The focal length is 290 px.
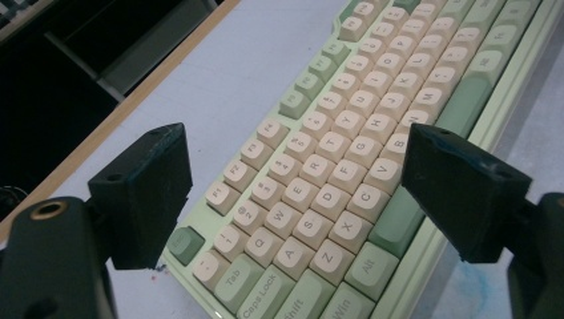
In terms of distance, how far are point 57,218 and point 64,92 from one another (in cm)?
170.3

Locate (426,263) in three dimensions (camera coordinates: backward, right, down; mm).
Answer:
(-136, 68, 49)

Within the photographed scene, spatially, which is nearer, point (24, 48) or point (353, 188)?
point (353, 188)

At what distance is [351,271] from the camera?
0.454 ft

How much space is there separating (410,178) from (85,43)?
5.449 ft

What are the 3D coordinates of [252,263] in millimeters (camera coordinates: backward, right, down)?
(-160, -17, 58)

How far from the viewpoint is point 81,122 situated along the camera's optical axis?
4.933 feet

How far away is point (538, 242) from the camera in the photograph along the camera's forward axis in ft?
0.20

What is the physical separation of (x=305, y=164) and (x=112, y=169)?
122 millimetres

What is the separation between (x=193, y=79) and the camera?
371mm

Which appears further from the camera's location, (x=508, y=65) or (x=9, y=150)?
(x=9, y=150)

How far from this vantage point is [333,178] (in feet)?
0.56

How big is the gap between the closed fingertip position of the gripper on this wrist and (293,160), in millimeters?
76

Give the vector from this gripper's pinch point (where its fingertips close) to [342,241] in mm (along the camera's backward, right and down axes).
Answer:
(-41, 26, 47)

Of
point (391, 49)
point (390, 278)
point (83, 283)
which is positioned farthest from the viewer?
point (391, 49)

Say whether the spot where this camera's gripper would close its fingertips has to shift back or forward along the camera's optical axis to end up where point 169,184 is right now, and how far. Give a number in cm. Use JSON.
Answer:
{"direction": "back", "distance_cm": 1.9}

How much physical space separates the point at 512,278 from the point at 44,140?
1877 millimetres

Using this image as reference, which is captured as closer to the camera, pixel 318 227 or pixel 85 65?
pixel 318 227

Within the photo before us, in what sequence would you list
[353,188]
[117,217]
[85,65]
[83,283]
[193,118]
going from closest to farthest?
[83,283]
[117,217]
[353,188]
[193,118]
[85,65]

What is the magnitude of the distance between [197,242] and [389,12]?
22.2cm

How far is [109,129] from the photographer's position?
412 millimetres

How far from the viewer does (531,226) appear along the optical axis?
0.212 feet

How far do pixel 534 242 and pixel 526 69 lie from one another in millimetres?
157

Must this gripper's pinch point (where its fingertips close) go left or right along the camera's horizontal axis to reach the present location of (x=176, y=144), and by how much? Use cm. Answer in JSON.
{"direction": "left", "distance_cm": 3.9}

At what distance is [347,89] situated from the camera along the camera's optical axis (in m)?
0.20

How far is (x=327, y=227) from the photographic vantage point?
0.16m

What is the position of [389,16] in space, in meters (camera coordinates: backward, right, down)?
(-0.224, 0.083, -0.112)
